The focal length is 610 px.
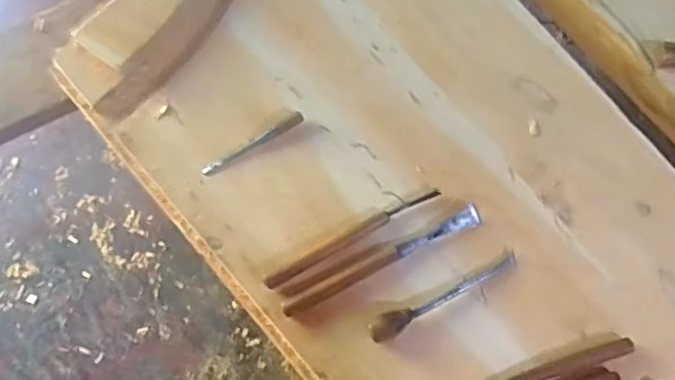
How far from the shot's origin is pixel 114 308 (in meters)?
1.279

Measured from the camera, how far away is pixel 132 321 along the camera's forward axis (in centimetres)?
127.4

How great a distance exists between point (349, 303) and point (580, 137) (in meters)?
0.351

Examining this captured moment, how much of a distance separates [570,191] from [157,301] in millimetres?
900

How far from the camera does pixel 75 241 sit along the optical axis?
1.343 m

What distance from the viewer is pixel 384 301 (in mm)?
696

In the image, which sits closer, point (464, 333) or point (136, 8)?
point (464, 333)

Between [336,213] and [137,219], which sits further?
[137,219]

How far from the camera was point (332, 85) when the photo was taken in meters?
0.782

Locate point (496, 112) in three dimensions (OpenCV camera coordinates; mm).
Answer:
(199, -98, 761)

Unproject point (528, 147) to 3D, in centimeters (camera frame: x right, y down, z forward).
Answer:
(23.5, -5.3, 74.6)

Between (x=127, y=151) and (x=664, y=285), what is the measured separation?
2.204ft

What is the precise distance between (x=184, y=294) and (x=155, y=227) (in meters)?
0.169

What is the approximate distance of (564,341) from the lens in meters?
0.680

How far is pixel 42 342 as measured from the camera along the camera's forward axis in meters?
1.271

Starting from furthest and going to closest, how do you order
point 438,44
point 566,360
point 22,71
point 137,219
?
point 137,219 → point 22,71 → point 438,44 → point 566,360

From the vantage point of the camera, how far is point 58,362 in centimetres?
126.3

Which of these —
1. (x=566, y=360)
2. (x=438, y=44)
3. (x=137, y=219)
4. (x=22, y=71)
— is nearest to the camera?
(x=566, y=360)

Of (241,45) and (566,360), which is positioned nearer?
(566,360)

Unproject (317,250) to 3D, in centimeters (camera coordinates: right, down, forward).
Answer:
(-2.4, 7.2, 71.5)

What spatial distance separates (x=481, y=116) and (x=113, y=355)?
3.032 ft

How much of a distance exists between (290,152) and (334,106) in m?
0.086

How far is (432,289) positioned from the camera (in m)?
0.700
